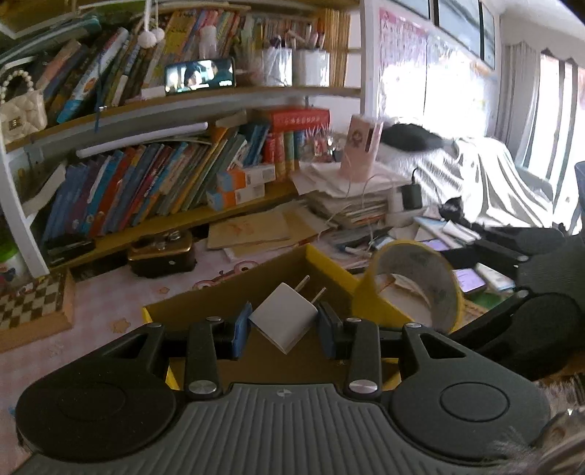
**Question:** Check the photo: how much farther is the pink holder @ x=360, y=150 than the white plug adapter @ x=284, y=317? I need it in millimetres. No need to be exact.
**Answer:** 485

**Question:** camera to the bookshelf @ x=146, y=183 distance pls
I need it in millimetres. No need to be exact.
**Answer:** 571

**Question:** The covered sofa @ x=486, y=175 to the white plug adapter @ x=284, y=317, how far? I need it in millimetres. No need to be exact.
**Answer:** 2179

**Question:** At what distance from the camera does the point at x=411, y=98 appear? I need it in millimetres. No need to be exact.
**Answer:** 1267

**Question:** How do the open yellow cardboard box @ x=331, y=269 and the tape roll @ x=421, y=278 compare, which is closer to the camera?
**Answer:** tape roll

**Question:** From the camera, how far is the brown radio @ x=163, y=252? I need it in millimetres. No need to be exact.
**Answer:** 477

**Question:** distance from the point at x=106, y=110 to the point at x=503, y=208? I need it in millimetres. No need to be exact.
**Answer:** 2367

